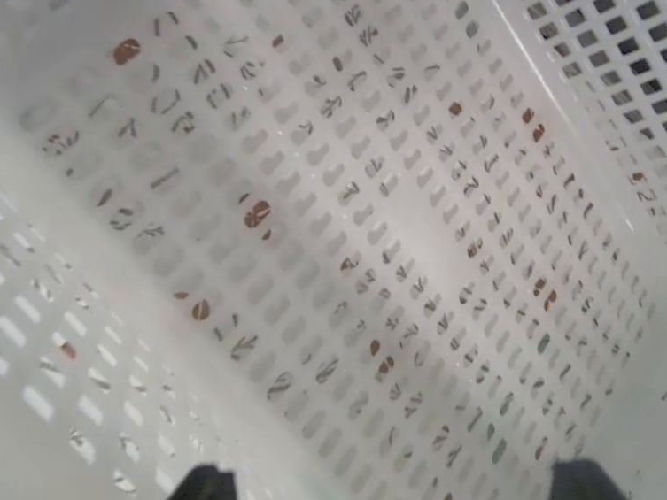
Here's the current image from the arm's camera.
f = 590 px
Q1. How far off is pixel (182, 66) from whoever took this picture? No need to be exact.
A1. 0.20 meters

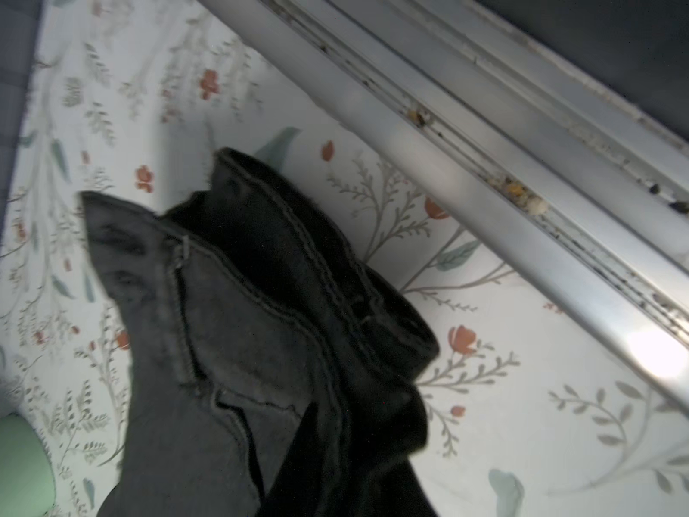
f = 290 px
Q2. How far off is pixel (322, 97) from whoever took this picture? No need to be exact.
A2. 0.13 meters

